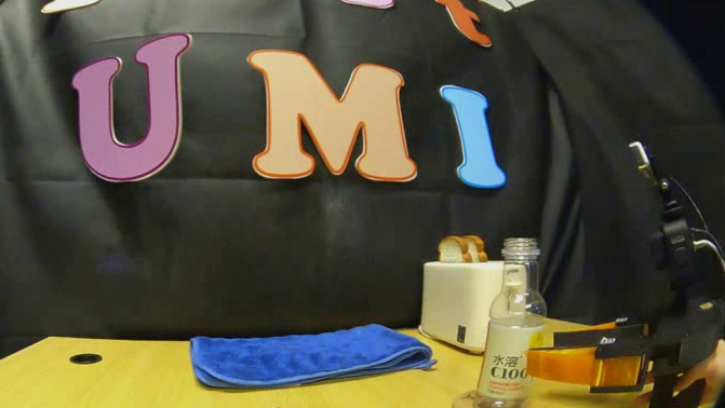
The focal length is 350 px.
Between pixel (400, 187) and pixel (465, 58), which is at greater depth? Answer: Pixel (465, 58)
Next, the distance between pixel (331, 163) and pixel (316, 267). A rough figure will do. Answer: 230 mm
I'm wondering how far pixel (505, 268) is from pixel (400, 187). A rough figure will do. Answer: 404 mm
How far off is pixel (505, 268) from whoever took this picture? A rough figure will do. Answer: 353 mm
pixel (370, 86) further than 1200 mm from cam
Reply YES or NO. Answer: NO
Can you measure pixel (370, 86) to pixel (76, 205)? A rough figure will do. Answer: 678 mm
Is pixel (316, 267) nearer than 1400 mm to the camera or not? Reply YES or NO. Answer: YES
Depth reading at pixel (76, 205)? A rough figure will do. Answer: 493 mm
